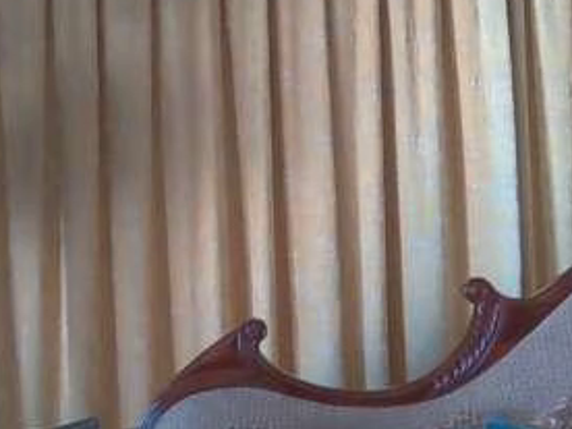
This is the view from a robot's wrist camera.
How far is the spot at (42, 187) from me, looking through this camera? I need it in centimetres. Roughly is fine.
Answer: 253 cm
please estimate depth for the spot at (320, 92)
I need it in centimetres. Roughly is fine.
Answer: 256 cm
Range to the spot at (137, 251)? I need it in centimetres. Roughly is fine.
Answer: 254 cm
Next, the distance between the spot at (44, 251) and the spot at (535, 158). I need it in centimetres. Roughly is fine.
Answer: 157 cm
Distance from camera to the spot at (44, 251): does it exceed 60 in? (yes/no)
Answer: Yes
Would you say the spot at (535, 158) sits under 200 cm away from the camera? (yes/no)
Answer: No
